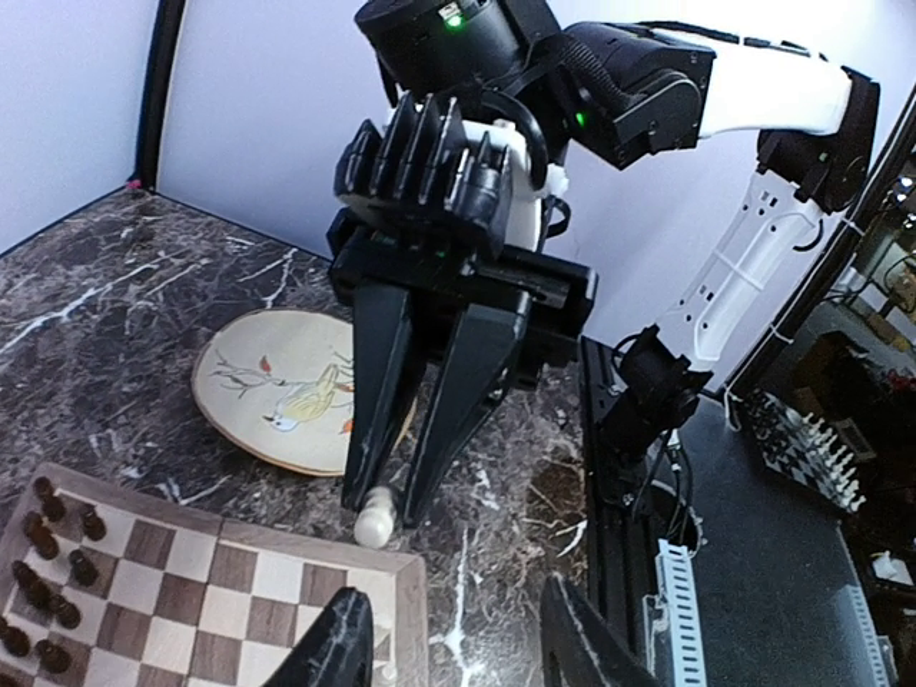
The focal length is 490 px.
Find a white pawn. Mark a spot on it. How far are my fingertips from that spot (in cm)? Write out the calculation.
Where the fingertips would meet: pixel (457, 605), depth ≈ 9.2 cm
White pawn: pixel (374, 528), depth ≈ 14.4 cm
Forward = object depth - fingertip depth = 14.4 - 9.2 = 5.2 cm
Right of the fingertips ≈ -2.4 cm
Down from the fingertips ≈ 0.3 cm
Distance = sqrt(forward^2 + right^2 + down^2) = sqrt(5.2^2 + (-2.4)^2 + 0.3^2) = 5.7 cm
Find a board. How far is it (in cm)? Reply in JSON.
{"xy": [202, 600], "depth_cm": 24.3}
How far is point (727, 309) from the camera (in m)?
0.391
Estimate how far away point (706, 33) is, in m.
0.222
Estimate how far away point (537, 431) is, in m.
0.513
